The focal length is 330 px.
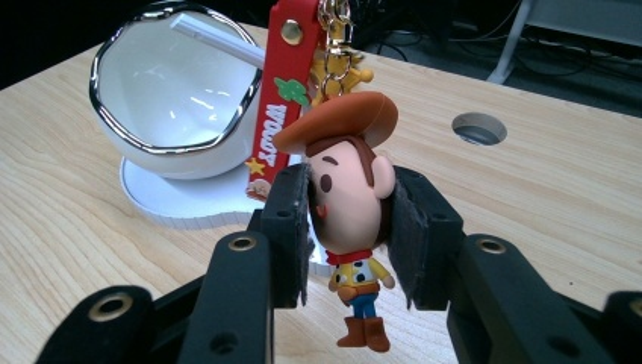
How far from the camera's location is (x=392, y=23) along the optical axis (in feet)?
5.700

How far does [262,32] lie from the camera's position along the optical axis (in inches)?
19.17

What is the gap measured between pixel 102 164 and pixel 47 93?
0.638 ft

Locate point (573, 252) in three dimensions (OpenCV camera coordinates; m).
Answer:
(0.174, 0.049, 0.225)

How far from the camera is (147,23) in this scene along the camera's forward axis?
23.3cm

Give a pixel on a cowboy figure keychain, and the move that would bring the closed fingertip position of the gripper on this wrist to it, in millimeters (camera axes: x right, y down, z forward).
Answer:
[349,188], offset (-1, -5, -20)

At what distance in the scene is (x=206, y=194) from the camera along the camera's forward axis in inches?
10.40

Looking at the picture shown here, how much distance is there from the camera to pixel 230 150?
234mm

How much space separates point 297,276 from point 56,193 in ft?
1.047

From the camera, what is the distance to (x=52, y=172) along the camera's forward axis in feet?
1.037

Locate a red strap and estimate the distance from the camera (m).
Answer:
(276, 84), 0.107 m

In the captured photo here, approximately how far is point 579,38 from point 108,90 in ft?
6.360

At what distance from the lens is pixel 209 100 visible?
0.299 meters

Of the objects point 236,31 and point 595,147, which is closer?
point 236,31

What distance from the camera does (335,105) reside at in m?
0.094

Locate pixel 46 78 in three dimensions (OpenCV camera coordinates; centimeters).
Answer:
(-37.2, -14.1, 44.4)

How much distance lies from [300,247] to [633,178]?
1.042 feet

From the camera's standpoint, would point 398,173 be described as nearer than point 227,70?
Yes

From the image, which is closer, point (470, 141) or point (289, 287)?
point (289, 287)
